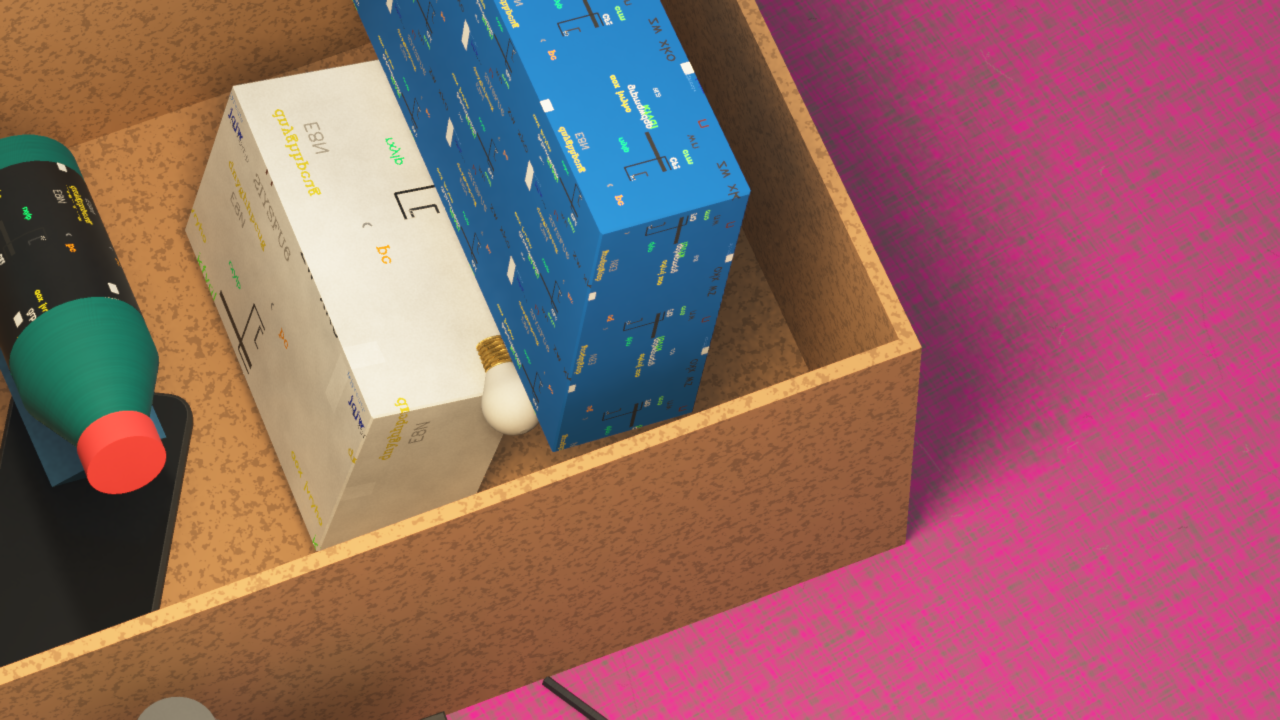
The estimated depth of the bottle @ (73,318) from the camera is 1.81 m.
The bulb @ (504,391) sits 1.85 m from the camera.
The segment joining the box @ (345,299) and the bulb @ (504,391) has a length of 0.07 m.
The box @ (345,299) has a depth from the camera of 1.87 m.
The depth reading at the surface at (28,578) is 1.93 m.
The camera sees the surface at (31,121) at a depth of 2.00 m.
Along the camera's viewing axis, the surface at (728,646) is 1.93 m out.
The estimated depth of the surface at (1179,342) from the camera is 1.98 m.
